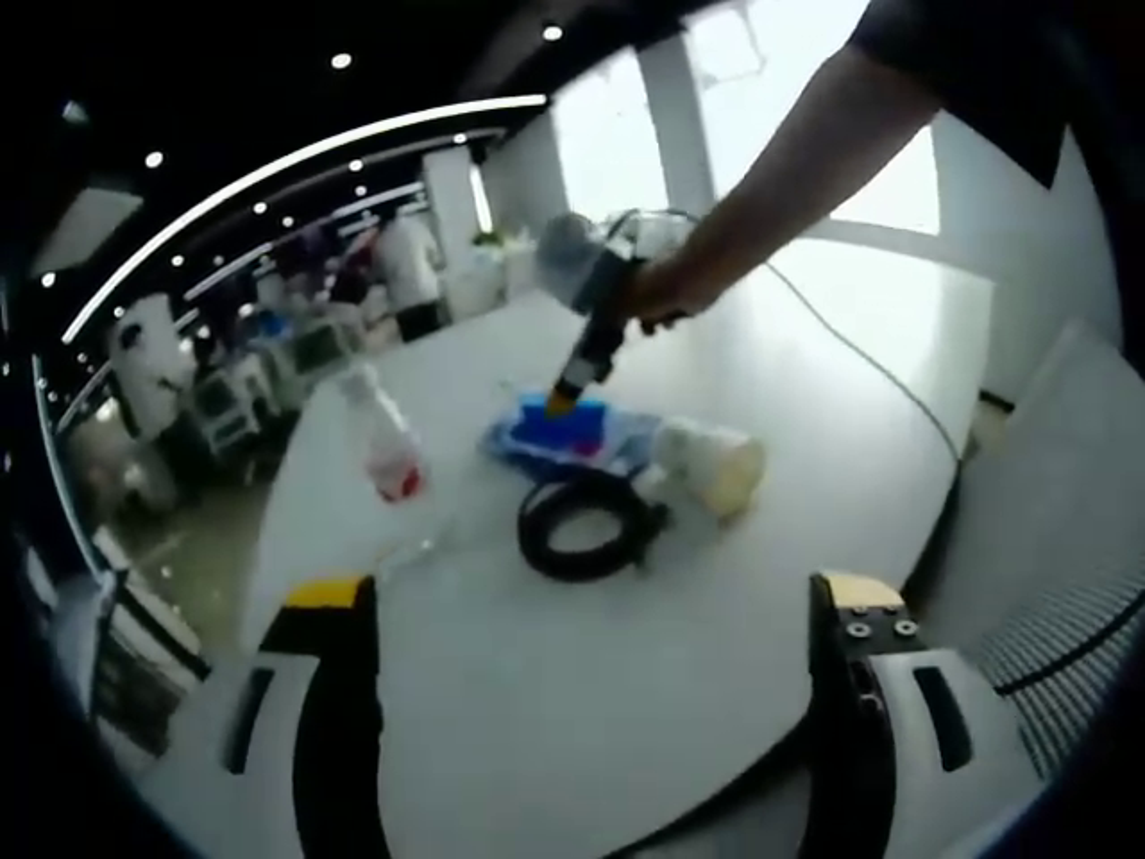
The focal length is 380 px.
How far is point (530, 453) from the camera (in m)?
0.405
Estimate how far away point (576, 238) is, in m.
0.280
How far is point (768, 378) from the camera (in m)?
0.478
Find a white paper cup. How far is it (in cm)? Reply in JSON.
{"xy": [718, 460], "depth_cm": 27.8}
